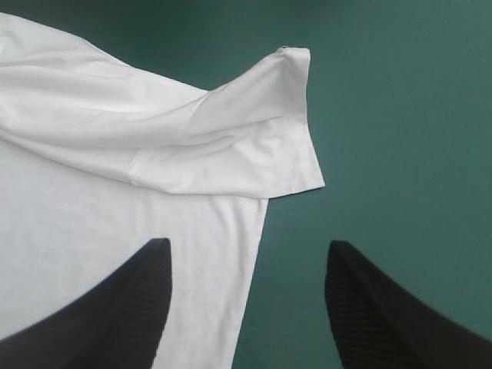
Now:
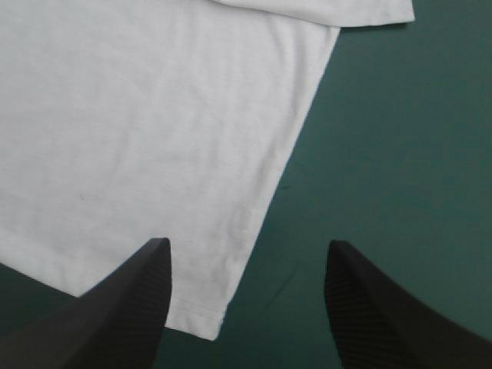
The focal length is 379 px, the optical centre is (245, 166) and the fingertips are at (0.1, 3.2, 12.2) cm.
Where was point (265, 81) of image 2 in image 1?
[214, 250]
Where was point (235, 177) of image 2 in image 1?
[200, 339]
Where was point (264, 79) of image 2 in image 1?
[213, 249]
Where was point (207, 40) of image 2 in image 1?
[162, 223]
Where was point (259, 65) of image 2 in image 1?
[208, 237]
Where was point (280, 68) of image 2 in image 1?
[225, 237]
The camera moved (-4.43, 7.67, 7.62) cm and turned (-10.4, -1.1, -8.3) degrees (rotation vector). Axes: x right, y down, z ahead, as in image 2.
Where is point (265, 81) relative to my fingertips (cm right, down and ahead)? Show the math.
In image 1: (214, 250)
Lens distortion: small
Corrected for the turn = (214, 250) rotated by (10.4, 1.1, 8.3) degrees = (215, 175)
Parallax in y = 175 − 81 = 94 px
Pixels from centre = 175 − 166 = 9 px
Depth = (focal length × move down − pixels from centre × move ahead) / parallax = (379 × 7.67 − 9 × 7.62) / 94 = (2906.93 − 68.58) / 94 = 2838.35 / 94 = 30.2 cm
Right of the camera = (x − centre x) × depth / focal length = (265 − 245) × 30.2 / 379 = 1.6 cm
Down from the camera = (y − centre y) × depth / focal length = (81 − 166) × 30.2 / 379 = -6.8 cm
Offset = (right, down, depth) − fingertips = (1.6, -6.8, 30.2) − (0.1, 3.2, 12.2) = (1.5, -10.0, 18.0) cm
Between the fingers? no
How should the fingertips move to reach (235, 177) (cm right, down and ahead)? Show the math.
In image 1: (200, 339)
Lens distortion: small
Corrected for the turn = (200, 339) rotated by (10.4, 1.1, 8.3) degrees = (192, 254)
Parallax in y = 254 − 177 = 77 px
Pixels from centre = 254 − 166 = 88 px
Depth = (focal length × move down − pixels from centre × move ahead) / parallax = (379 × 7.67 − 88 × 7.62) / 77 = (2906.93 − 670.56) / 77 = 2236.37 / 77 = 29.0 cm
Right of the camera = (x − centre x) × depth / focal length = (235 − 245) × 29.0 / 379 = -0.8 cm
Down from the camera = (y − centre y) × depth / focal length = (177 − 166) × 29.0 / 379 = 0.8 cm
Offset = (right, down, depth) − fingertips = (-0.8, 0.8, 29.0) − (0.1, 3.2, 12.2) = (-0.9, -2.4, 16.8) cm
Between the fingers? no
